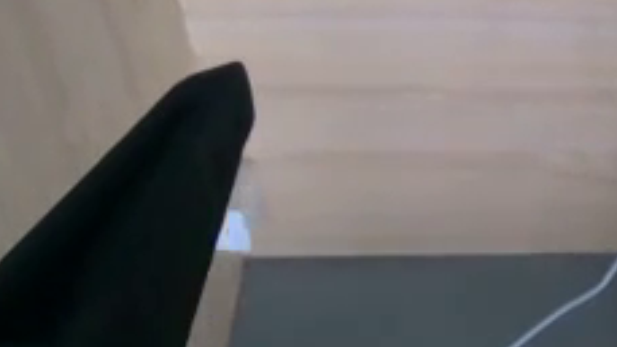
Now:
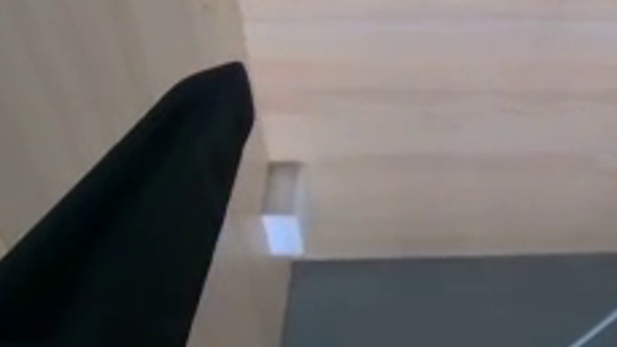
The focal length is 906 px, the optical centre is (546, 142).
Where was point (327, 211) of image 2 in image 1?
[275, 208]
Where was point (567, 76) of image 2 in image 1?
[511, 75]
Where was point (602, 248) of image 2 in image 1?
[555, 249]
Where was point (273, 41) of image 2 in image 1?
[215, 37]
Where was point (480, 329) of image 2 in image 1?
[429, 328]
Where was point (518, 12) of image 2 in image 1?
[459, 10]
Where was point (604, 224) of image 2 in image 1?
[557, 224]
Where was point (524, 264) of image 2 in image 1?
[476, 264]
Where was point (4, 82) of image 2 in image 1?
out of view
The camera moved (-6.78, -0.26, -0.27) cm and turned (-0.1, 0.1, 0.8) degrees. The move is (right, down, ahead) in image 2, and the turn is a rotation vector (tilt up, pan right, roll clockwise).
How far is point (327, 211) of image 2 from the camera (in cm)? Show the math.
In image 1: (275, 208)
Lens distortion: small
Corrected for the turn = (275, 208) rotated by (0.1, -0.1, -0.8) degrees = (274, 210)
Parallax in x = 274 - 327 = -53 px
Pixels from centre = 274 - 546 = -272 px
Depth = (focal length * move right - pixels from centre * move ahead) / parallax = (906 * (-6.78) - (-272) * (-0.27)) / (-53) = (-6142.68 - 73.44) / (-53) = -6216.12 / (-53) = 117.3 cm
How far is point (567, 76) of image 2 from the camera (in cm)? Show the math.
In image 1: (511, 75)
Lens distortion: small
Corrected for the turn = (511, 75) rotated by (0.1, -0.1, -0.8) degrees = (508, 74)
Parallax in x = 508 - 567 = -59 px
Pixels from centre = 508 - 546 = -38 px
Depth = (focal length * move right - pixels from centre * move ahead) / parallax = (906 * (-6.78) - (-38) * (-0.27)) / (-59) = (-6142.68 - 10.26) / (-59) = -6152.94 / (-59) = 104.3 cm
